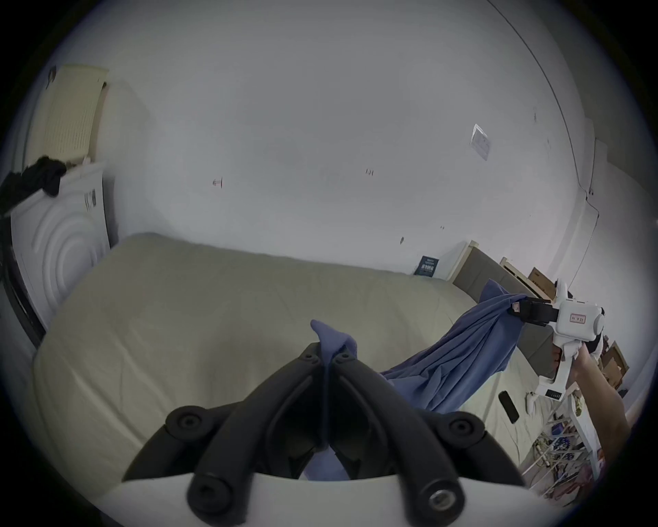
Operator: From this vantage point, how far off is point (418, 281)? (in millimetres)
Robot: 1082
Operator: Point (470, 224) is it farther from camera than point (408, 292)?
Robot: Yes.
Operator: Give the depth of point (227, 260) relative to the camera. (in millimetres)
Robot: 694
